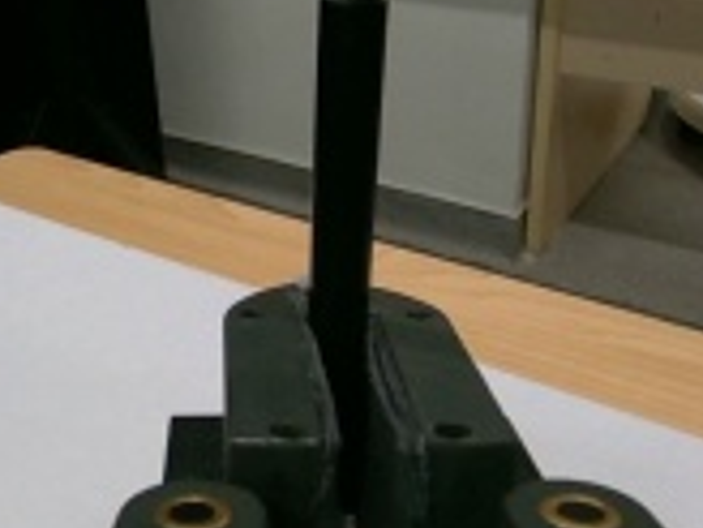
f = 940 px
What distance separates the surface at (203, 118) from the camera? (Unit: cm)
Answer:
173.2 cm
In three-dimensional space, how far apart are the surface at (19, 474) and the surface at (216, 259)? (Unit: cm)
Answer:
19.6 cm
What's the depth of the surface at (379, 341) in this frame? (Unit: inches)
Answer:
4.0 in
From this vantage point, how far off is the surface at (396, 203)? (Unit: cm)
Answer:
166.5 cm
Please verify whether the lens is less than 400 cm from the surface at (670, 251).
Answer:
Yes
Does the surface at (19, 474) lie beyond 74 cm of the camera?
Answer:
No
